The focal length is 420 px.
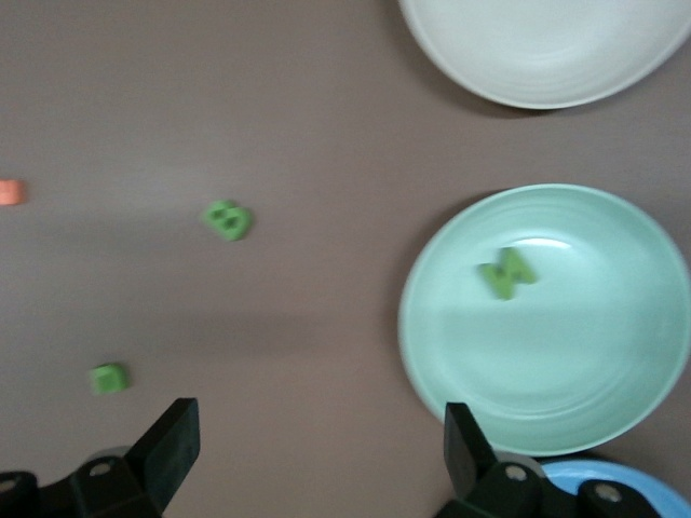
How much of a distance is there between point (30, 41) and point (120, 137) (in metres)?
0.09

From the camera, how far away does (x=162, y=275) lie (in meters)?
0.32

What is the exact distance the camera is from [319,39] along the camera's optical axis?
29.3cm

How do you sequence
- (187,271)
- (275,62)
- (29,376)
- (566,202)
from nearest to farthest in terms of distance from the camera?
1. (566,202)
2. (275,62)
3. (187,271)
4. (29,376)

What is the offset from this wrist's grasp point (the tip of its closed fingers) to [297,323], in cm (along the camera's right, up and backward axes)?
(-2.9, 1.7, -15.7)

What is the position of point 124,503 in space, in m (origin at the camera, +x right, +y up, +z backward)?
(-0.046, -0.050, -0.086)

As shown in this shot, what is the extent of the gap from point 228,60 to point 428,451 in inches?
13.04

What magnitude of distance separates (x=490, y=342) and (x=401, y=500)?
0.490ft

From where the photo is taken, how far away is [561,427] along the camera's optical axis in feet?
1.01

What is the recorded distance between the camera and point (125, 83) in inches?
12.05

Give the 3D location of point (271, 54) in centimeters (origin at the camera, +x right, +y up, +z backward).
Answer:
(-5.5, 14.9, -29.7)

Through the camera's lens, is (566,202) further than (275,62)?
No

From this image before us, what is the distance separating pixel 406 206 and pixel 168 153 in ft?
0.59

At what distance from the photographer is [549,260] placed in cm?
29.7

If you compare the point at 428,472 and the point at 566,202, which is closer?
the point at 566,202

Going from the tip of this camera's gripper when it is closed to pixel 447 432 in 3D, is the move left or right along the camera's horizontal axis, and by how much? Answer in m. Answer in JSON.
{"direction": "right", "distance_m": 0.045}

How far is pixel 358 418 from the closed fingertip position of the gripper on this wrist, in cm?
17.6

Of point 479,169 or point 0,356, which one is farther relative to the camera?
point 0,356

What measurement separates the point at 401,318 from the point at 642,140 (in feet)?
0.69

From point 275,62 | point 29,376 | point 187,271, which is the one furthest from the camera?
point 29,376

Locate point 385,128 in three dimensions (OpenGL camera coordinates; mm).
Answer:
(26, 96, -298)

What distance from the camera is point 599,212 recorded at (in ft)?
0.91

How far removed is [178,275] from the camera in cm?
32.3

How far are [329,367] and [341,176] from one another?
0.15 metres

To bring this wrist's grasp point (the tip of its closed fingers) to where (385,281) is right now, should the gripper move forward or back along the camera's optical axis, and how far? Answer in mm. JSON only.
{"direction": "forward", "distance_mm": 148}

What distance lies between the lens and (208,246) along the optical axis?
31.9 cm

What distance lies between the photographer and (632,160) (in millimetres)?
291
